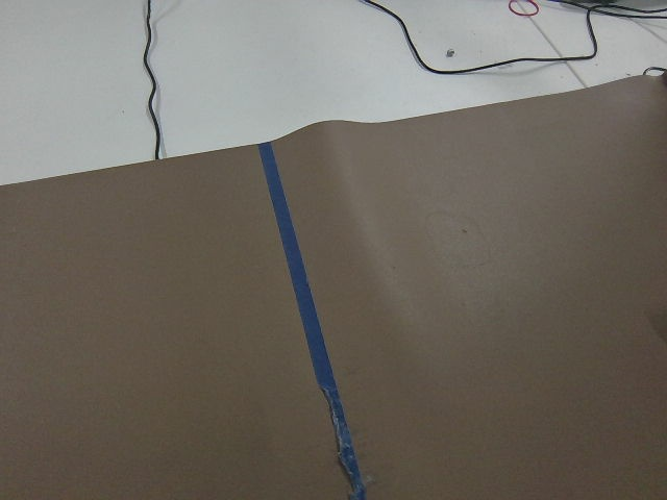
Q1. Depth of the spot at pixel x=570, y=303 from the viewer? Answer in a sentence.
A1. Looking through the camera, the spot at pixel x=570, y=303 is about 12.4 inches away.

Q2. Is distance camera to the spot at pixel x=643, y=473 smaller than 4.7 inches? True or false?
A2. False.

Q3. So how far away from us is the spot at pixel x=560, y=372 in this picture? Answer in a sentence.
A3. In this image, the depth of the spot at pixel x=560, y=372 is roughly 11.4 inches.

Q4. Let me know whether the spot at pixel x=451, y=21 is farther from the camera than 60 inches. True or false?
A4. False.

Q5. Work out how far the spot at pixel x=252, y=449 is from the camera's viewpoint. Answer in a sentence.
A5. The depth at the spot at pixel x=252, y=449 is 10.3 inches.

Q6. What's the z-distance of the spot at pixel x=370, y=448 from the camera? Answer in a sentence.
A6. From where the picture was taken, the spot at pixel x=370, y=448 is about 10.4 inches away.

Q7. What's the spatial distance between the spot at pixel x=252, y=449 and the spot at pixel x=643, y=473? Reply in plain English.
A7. Straight-line distance, the spot at pixel x=252, y=449 to the spot at pixel x=643, y=473: 8.3 inches.

